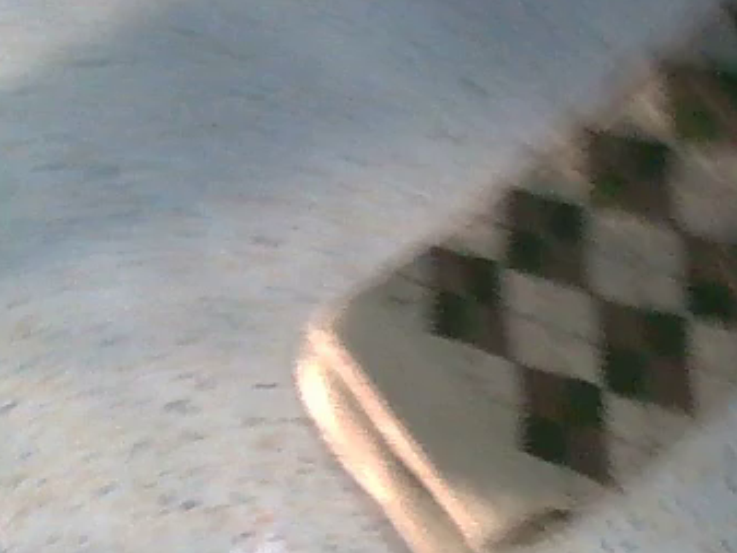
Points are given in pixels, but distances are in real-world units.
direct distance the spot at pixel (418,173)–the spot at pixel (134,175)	9.6cm
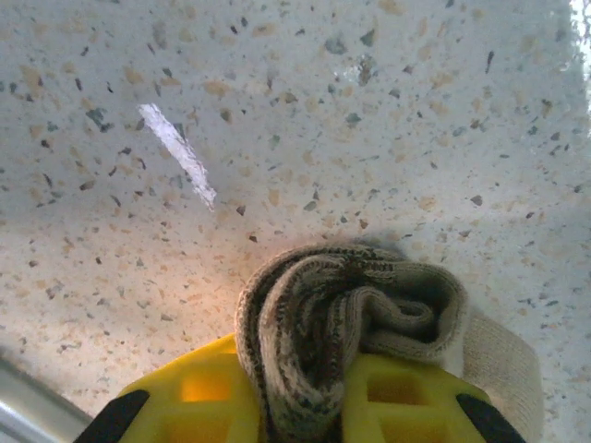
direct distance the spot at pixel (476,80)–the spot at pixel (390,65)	1.8cm
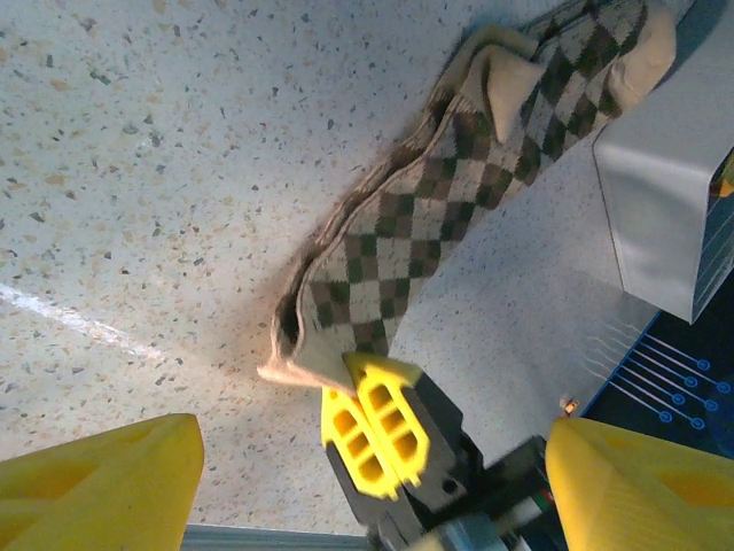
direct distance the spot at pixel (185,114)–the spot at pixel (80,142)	3.1cm
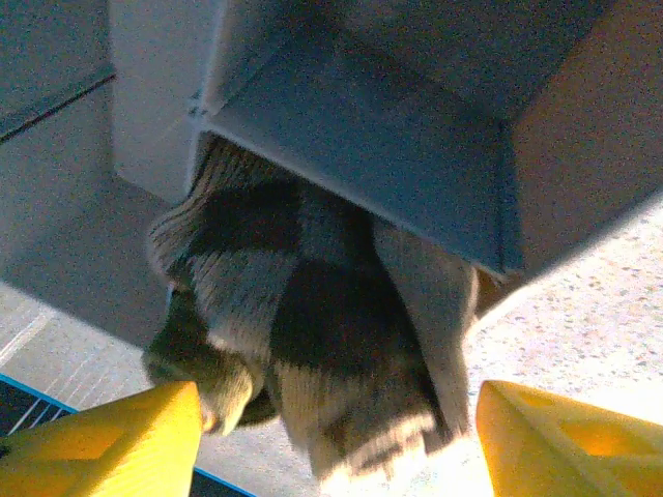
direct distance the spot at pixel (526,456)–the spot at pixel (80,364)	51.0cm
